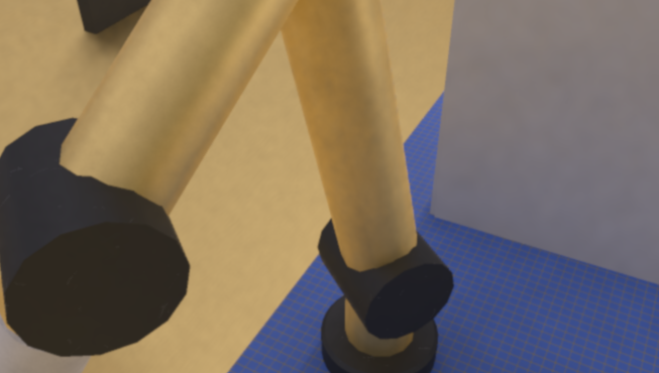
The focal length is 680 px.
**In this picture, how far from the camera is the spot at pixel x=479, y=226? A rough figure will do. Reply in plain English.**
Somewhere near 86 cm.

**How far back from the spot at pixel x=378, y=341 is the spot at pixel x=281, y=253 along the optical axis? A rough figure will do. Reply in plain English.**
About 111 cm further away.

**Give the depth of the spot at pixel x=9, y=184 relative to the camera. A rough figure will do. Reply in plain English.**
35 cm or so.

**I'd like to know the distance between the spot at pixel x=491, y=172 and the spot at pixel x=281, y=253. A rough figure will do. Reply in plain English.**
Around 103 cm, point to point.

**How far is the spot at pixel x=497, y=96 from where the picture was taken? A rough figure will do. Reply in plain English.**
Roughly 74 cm.

